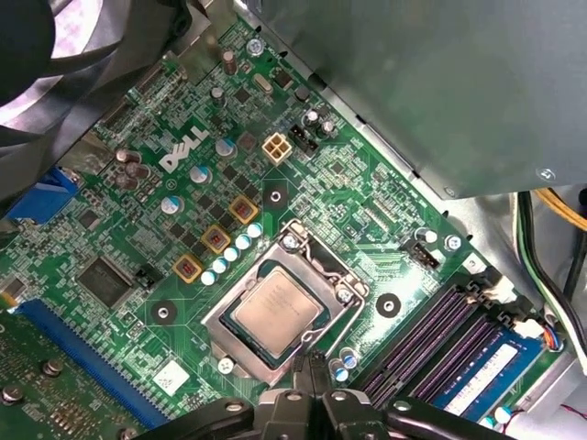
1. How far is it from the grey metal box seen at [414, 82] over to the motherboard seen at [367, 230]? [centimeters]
That's roughly 7.3 centimetres.
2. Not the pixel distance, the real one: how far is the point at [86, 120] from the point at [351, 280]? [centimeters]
About 12.6 centimetres, straight-line.
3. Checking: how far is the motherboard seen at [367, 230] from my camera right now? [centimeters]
17.5 centimetres.
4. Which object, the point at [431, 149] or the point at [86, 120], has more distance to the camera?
Probably the point at [431, 149].
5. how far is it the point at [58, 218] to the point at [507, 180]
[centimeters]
Roughly 19.0 centimetres.
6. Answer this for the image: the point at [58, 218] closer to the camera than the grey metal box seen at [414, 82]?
no
